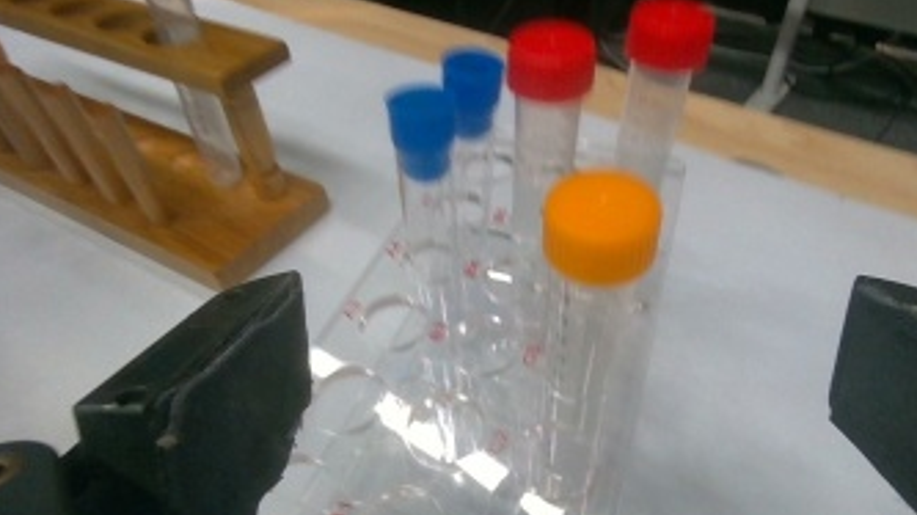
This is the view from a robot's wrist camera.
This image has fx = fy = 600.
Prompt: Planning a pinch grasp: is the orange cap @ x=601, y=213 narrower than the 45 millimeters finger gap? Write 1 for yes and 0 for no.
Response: 1

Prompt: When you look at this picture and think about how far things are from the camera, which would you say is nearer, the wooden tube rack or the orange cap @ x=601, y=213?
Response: the orange cap

